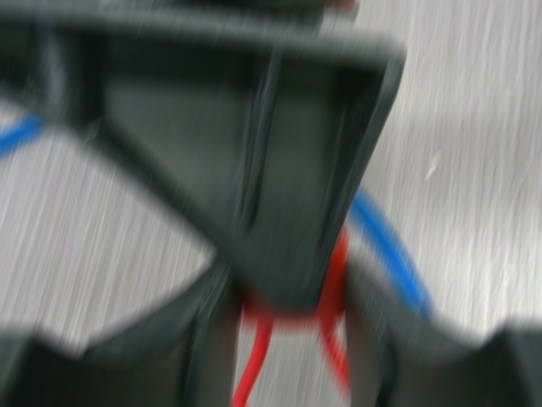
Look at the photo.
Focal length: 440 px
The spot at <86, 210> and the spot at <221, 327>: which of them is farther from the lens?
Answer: The spot at <86, 210>.
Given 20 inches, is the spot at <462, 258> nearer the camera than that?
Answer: Yes.
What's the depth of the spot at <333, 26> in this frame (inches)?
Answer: Approx. 12.1 inches.
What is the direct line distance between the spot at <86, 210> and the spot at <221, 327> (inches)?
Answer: Approx. 10.2 inches.
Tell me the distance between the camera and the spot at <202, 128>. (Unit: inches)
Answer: Approx. 3.8 inches.
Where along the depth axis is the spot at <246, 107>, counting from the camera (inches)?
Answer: Approx. 3.7 inches.
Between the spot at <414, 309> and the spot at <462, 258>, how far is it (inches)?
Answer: Approx. 6.8 inches.
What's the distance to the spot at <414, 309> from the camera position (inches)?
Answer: Approx. 3.6 inches.
